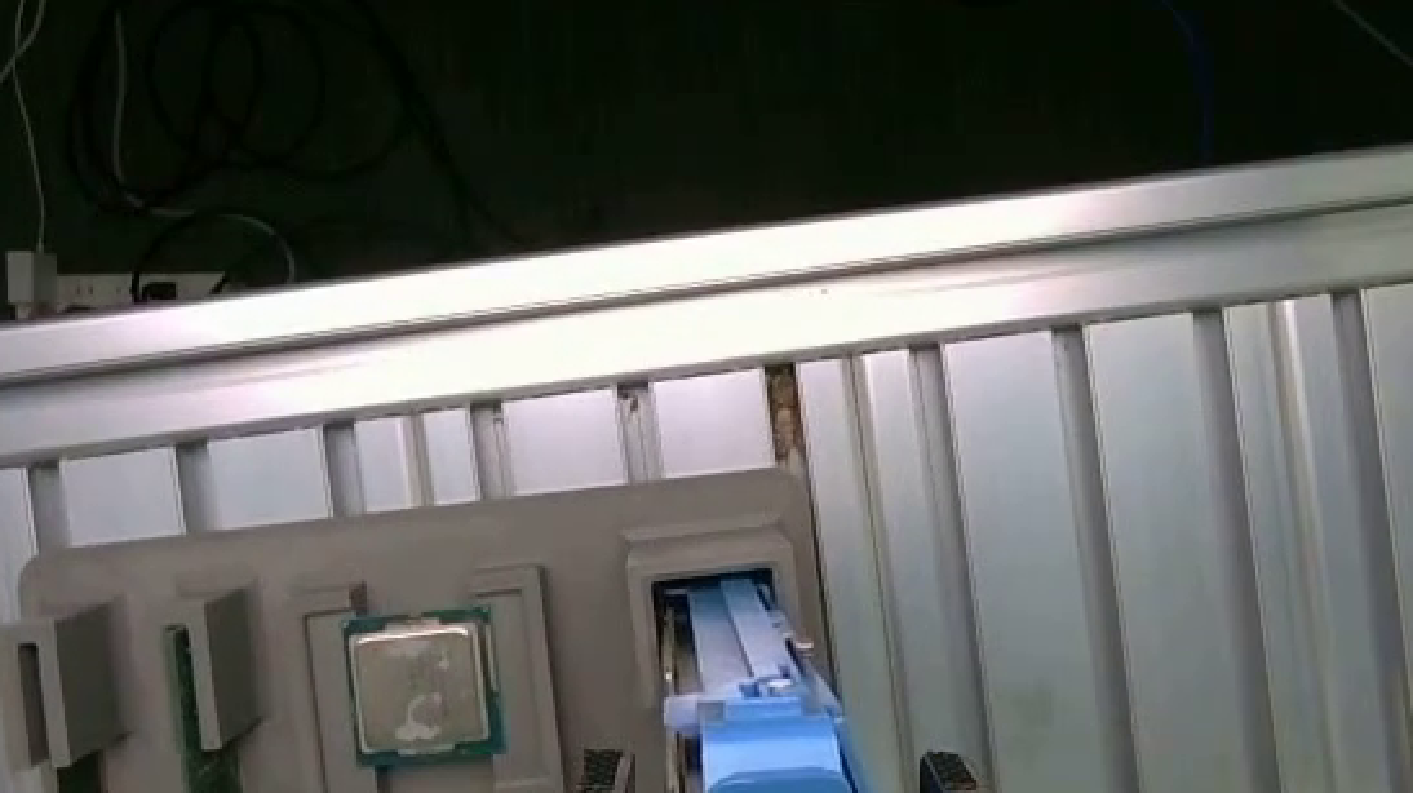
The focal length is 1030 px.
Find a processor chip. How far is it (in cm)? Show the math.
Position in the image: (424, 683)
Endpoints: (416, 615), (430, 761)
Size in the image = sqrt((430 - 416)^2 + (761 - 615)^2) = 147 px
Physical size: about 3.7 cm
Distance from the camera = focal length * physical size / size in the image = 1030 * 3.7 / 147 = 25.9 cm
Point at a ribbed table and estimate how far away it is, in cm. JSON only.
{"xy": [1130, 489], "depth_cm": 28.1}
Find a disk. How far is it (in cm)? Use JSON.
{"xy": [765, 760], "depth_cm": 12.1}
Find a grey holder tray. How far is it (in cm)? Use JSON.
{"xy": [577, 554], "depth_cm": 26.4}
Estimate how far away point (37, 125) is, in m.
1.100
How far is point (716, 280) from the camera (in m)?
0.277
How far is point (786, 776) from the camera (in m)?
0.119
